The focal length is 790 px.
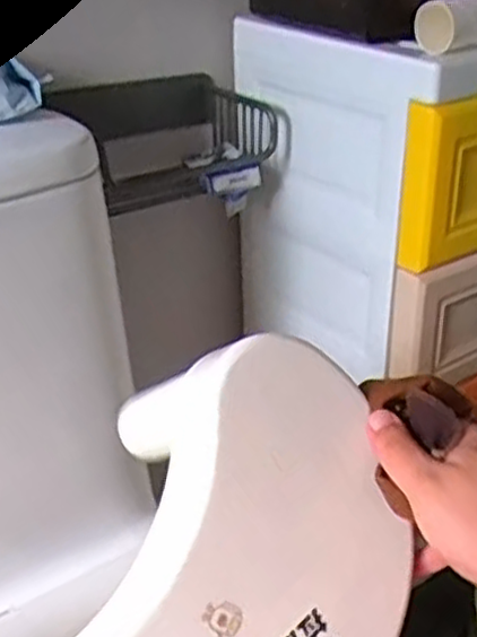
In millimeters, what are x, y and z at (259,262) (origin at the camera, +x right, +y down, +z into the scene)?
(26, -62, 933)

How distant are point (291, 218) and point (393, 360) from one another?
0.645 ft

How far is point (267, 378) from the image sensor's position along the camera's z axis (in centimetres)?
41.4

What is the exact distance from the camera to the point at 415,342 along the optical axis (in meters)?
0.754

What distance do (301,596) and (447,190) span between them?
1.381ft

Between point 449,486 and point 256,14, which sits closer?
point 449,486

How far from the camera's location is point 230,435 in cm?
39.9

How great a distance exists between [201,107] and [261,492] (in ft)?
1.844

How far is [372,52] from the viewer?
701 mm

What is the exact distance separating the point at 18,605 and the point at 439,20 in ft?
1.977

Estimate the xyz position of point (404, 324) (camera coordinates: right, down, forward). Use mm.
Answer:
(159, 6, 754)

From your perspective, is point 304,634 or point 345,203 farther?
point 345,203

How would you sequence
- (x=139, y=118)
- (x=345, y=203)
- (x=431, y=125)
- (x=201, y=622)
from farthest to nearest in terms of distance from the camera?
(x=139, y=118) > (x=345, y=203) > (x=431, y=125) > (x=201, y=622)

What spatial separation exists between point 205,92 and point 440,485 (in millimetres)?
589

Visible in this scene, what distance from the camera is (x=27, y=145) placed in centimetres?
64.3

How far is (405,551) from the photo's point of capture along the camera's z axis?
1.420 feet

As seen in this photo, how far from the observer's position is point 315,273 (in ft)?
2.821

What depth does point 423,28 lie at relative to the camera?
2.228 ft

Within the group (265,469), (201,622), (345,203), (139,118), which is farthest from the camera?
(139,118)

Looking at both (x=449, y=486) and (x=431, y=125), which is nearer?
(x=449, y=486)

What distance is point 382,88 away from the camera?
69.5 centimetres

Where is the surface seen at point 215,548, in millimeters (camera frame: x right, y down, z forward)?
(-11, 112, 379)

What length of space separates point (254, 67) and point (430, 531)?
22.99 inches
